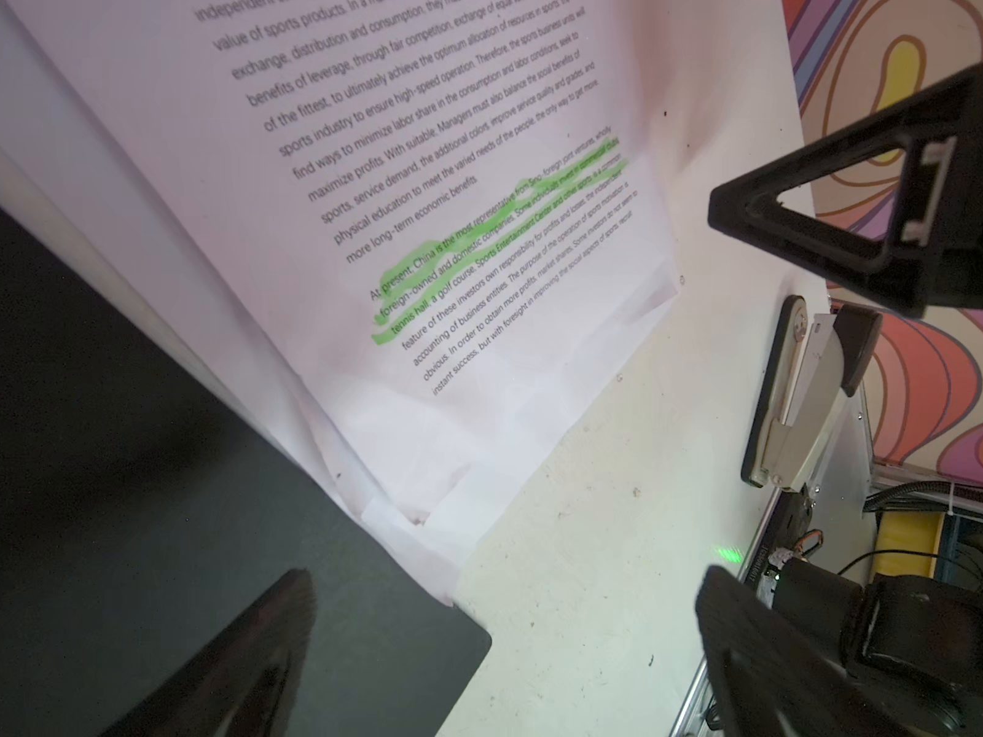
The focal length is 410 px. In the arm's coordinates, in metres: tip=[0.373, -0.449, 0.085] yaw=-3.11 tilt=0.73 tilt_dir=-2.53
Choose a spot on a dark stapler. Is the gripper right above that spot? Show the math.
Dark stapler: at (800, 395)
Going straight down, the gripper lands at: (381, 500)
Gap right in the image ≈ 0.338 m
Gap up in the image ≈ 0.003 m
Image right, in the arm's axes = (cos(yaw), sin(yaw)) = (cos(-3.11), sin(-3.11)) = (-1.000, -0.032)
Image up, in the arm's axes = (-sin(yaw), cos(yaw)) = (0.032, -1.000)
Move = gap right · image right + gap up · image up = 0.338 · (-1.000, -0.032) + 0.003 · (0.032, -1.000) = (-0.338, -0.014) m
New position = tip + move = (0.373, -0.449) + (-0.338, -0.014) = (0.035, -0.463) m
Length of the move = √((-0.338)² + (-0.014)²) = 0.338 m
Lined up (within 0.02 m)? 0.338 ≥ 0.02, so no
